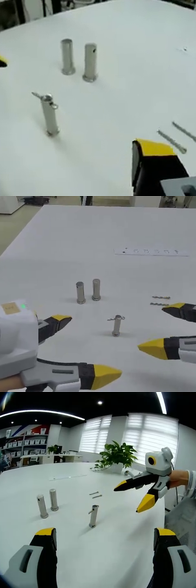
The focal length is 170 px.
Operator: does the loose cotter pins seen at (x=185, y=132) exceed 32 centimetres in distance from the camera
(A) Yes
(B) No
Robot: (B) No
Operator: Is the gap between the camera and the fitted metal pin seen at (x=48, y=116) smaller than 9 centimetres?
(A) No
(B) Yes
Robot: (A) No
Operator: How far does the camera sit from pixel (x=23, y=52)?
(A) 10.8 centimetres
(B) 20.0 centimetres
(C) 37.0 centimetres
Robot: (C) 37.0 centimetres
